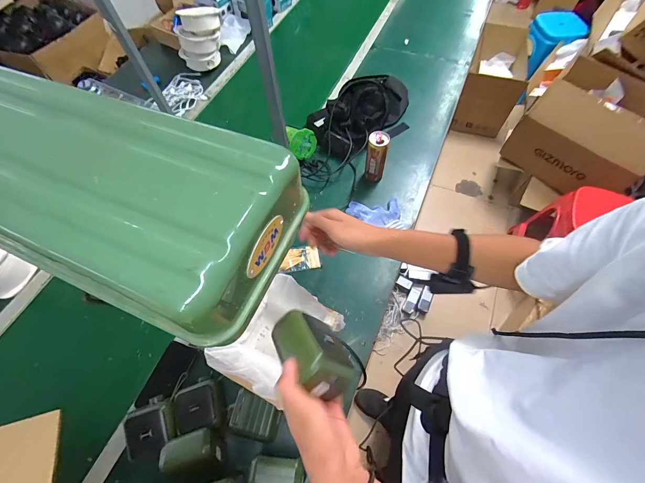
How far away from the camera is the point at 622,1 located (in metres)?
1.443

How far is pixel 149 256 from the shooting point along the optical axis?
175 mm

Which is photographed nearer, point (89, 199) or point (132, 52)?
point (89, 199)

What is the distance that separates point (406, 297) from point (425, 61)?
101.6cm

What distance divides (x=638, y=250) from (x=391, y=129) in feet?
2.793

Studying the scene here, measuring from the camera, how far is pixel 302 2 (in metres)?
1.593

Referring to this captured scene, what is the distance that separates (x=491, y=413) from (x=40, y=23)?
2758 millimetres

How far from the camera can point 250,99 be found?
1384 mm

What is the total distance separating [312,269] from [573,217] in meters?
1.278

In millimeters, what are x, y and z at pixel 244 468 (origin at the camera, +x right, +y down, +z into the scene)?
(-154, 449, 600)

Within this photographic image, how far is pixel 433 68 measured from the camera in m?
1.174

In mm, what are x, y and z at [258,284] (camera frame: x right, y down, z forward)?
(-46, 32, 221)

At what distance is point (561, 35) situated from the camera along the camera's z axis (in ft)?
6.071

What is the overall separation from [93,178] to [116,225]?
48 mm

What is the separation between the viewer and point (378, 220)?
33.18 inches

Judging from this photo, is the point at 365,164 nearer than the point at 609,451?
No

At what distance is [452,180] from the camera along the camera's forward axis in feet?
6.105

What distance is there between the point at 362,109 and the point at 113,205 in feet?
2.995

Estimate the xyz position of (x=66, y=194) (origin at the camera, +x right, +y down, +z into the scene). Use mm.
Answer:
(-169, -31, 200)

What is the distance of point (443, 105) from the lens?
1.087m

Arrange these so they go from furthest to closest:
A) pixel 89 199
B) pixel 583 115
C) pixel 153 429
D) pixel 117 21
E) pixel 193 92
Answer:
pixel 583 115 → pixel 193 92 → pixel 117 21 → pixel 153 429 → pixel 89 199

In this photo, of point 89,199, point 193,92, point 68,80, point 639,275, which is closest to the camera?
point 89,199

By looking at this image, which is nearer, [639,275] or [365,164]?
[639,275]
